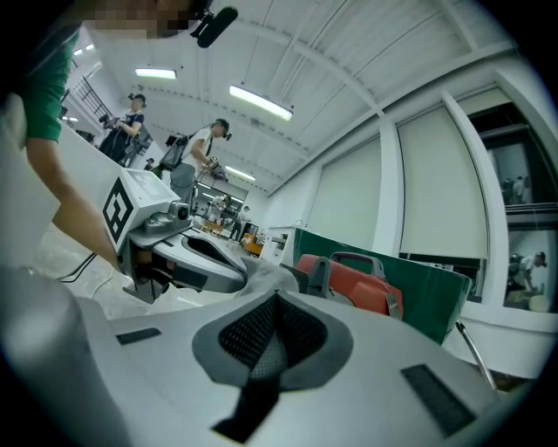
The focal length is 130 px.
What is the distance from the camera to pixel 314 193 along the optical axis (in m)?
2.758

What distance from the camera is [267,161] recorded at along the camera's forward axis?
401.4cm

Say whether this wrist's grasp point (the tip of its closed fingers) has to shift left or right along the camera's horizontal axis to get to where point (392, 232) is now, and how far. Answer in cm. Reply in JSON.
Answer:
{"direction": "right", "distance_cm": 103.5}

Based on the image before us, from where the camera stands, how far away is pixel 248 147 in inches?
141.52

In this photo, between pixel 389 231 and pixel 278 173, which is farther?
pixel 278 173

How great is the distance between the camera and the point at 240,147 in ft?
12.024

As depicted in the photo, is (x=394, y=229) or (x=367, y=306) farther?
(x=394, y=229)

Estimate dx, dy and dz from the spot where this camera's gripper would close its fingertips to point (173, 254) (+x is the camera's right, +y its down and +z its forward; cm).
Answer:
(-9.3, -2.6, 0.0)

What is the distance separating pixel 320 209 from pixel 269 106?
2.070 meters

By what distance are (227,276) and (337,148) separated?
2932mm

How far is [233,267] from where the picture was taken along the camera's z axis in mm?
140

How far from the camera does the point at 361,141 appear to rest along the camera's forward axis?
1860mm

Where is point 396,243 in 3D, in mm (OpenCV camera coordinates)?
(1062, 151, 940)

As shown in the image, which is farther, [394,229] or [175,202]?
[394,229]

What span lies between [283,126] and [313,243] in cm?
285.1

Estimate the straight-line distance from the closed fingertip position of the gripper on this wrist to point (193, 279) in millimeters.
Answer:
76

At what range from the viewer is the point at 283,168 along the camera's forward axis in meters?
4.106

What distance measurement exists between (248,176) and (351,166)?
11.940 feet

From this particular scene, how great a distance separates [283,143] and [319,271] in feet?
10.795

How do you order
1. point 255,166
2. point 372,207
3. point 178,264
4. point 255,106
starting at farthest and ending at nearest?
point 255,166
point 255,106
point 372,207
point 178,264

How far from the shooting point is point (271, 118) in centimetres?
234.7

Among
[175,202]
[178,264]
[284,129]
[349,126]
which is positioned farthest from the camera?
[284,129]

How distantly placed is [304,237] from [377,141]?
6.963 feet

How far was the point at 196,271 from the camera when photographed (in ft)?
0.365

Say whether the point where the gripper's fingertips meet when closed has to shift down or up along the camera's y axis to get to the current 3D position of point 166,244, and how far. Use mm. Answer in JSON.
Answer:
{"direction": "up", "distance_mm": 34}

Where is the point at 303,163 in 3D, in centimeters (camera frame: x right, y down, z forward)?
(68.6, -165.1, 324.0)

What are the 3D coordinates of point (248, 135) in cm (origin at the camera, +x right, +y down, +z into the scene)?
(-77.3, -242.3, 307.4)
